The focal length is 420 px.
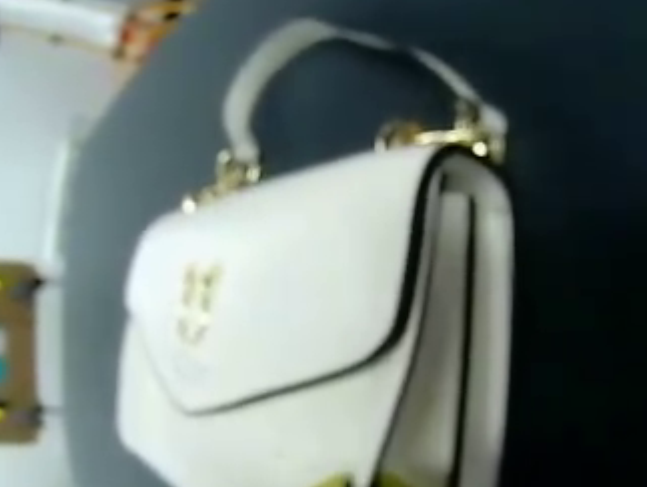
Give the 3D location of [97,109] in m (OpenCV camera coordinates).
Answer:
(-1.545, -0.969, 2.541)

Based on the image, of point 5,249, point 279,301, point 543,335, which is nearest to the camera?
point 543,335

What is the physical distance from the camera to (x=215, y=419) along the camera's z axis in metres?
0.165

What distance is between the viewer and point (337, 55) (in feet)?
0.680

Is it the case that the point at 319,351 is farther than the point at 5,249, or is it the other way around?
the point at 5,249

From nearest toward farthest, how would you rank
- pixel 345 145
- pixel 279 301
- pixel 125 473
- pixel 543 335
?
pixel 543 335, pixel 279 301, pixel 345 145, pixel 125 473

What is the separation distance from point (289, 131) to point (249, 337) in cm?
12.1

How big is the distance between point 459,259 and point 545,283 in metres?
0.028

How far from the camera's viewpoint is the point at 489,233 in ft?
0.423

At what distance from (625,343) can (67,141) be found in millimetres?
2926

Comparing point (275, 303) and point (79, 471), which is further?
point (79, 471)

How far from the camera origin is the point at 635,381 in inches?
3.50

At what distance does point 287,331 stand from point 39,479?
9.103ft

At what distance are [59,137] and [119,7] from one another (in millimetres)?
1098

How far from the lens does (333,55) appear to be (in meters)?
0.210

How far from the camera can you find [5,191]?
205.6 centimetres

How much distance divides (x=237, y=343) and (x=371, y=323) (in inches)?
2.50

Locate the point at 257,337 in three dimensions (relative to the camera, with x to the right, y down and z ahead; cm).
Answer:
(-2.3, 3.3, 14.6)

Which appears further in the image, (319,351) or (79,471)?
(79,471)

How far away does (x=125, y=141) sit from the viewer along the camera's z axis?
0.498 meters

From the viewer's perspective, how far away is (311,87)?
0.716 feet

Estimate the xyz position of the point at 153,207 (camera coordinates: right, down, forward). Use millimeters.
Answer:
(-154, -36, 365)

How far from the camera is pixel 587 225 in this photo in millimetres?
108
